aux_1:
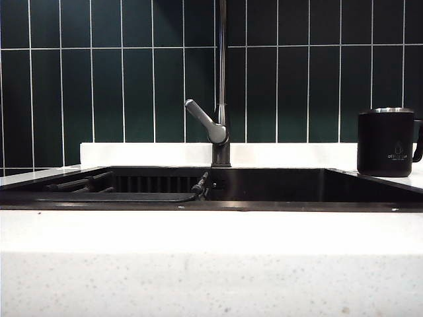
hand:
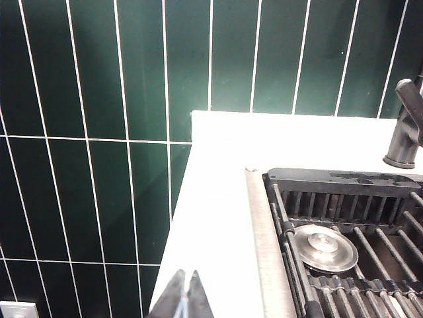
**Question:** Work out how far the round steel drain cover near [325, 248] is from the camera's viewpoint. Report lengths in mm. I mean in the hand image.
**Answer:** approximately 376 millimetres

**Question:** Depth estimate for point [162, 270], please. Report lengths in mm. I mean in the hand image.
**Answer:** approximately 266 millimetres

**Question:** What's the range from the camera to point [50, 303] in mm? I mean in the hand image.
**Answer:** approximately 743 millimetres

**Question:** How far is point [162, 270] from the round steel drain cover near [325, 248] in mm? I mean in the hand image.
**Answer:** approximately 214 millimetres

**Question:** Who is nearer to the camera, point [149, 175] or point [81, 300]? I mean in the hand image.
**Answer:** point [149, 175]

